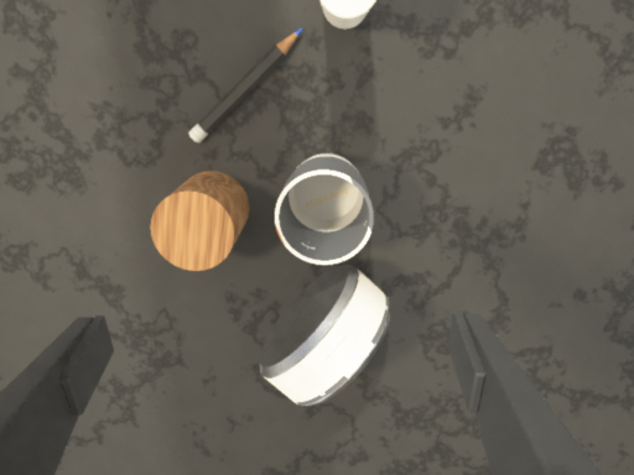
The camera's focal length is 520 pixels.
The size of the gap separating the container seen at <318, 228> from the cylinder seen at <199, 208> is 2.6 centimeters.
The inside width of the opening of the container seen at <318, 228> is 4.7 centimeters.
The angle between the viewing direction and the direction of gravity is 19 deg.
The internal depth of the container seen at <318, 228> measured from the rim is 6.3 centimeters.
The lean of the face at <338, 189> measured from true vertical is 90 deg.
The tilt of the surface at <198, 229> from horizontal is 0 deg.
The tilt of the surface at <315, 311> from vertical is 0 deg.
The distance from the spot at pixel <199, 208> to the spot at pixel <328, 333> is 9.7 centimeters.
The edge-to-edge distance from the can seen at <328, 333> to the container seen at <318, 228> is 1.6 centimeters.
